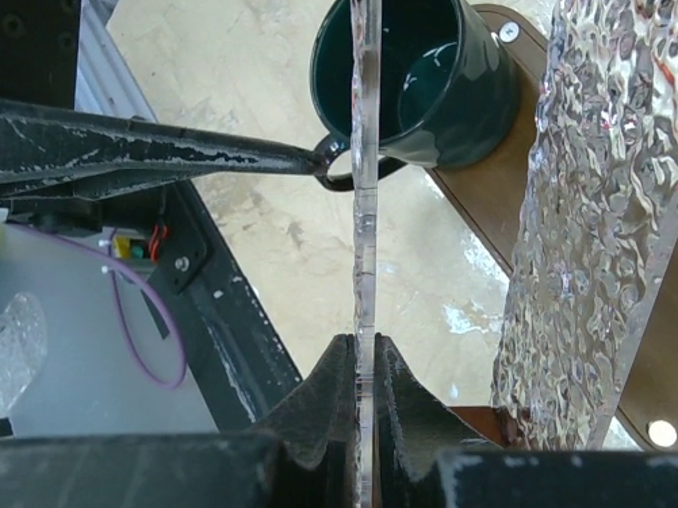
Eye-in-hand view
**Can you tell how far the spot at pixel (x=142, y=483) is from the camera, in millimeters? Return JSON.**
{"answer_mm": 32}

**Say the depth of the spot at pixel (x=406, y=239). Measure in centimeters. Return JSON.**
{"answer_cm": 37.7}

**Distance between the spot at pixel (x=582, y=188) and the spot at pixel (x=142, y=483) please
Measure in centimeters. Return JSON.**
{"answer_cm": 12.8}

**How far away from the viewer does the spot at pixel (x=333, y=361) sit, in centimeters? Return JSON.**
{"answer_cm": 11.7}

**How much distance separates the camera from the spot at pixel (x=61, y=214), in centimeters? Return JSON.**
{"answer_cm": 44.6}

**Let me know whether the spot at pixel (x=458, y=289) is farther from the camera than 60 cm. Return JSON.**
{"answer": false}

